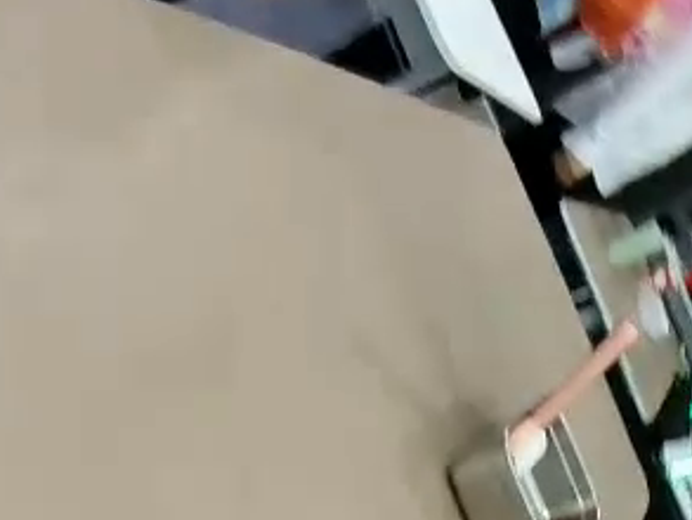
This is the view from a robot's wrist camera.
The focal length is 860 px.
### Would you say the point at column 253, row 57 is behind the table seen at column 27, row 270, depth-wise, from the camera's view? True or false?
true

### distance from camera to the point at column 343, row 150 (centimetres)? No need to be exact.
Somewhere near 72 centimetres.

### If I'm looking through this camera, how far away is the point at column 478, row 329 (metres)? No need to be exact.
Looks like 0.82 metres.

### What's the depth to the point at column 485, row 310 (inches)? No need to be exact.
The depth is 34 inches.

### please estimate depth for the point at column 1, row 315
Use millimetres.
I'd estimate 339 millimetres.

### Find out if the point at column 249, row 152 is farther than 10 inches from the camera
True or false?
true

